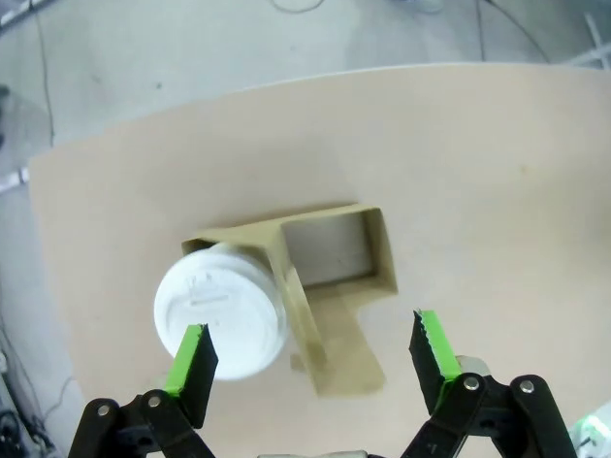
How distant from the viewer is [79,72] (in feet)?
3.837

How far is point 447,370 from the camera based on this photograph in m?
0.097

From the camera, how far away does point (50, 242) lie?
1.251ft

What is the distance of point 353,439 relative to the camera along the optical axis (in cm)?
40.1

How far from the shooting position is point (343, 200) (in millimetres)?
390

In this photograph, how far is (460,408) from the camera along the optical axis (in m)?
0.079

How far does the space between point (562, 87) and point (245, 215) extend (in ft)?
1.598

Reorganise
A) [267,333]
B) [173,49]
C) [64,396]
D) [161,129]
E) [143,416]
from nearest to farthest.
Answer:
[143,416] < [267,333] < [161,129] < [173,49] < [64,396]

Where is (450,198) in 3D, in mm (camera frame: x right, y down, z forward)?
(172, -37, 392)

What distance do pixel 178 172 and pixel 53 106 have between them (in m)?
1.316

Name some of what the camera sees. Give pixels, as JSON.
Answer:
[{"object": "carrier cup", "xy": [221, 311]}]

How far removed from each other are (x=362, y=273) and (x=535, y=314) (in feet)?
0.856

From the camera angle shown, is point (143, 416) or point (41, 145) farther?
point (41, 145)

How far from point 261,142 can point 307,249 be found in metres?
0.132

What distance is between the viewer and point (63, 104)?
1174 millimetres

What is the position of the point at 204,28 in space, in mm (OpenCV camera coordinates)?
(-387, -768, 1159)

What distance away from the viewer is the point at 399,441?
1.324ft

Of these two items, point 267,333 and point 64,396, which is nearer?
point 267,333
